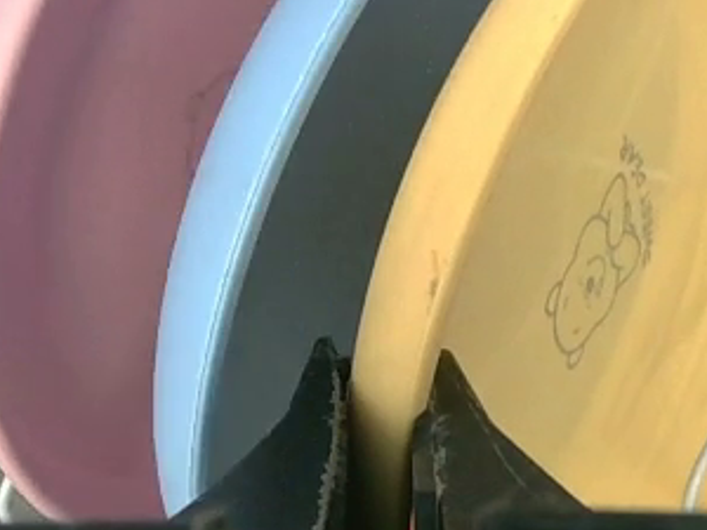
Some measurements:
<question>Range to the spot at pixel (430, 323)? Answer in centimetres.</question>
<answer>The estimated depth of the spot at pixel (430, 323) from the camera is 10.8 cm.</answer>
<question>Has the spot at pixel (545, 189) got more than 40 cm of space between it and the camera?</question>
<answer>no</answer>
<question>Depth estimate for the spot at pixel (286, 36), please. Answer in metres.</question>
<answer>Looking through the camera, the spot at pixel (286, 36) is about 0.136 m away.</answer>
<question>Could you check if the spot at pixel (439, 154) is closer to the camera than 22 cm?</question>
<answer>yes</answer>
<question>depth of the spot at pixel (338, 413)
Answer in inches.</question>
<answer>Measured from the camera, the spot at pixel (338, 413) is 4.4 in away.</answer>
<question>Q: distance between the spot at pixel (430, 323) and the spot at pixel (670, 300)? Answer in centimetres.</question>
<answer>The spot at pixel (430, 323) and the spot at pixel (670, 300) are 12.4 cm apart.</answer>
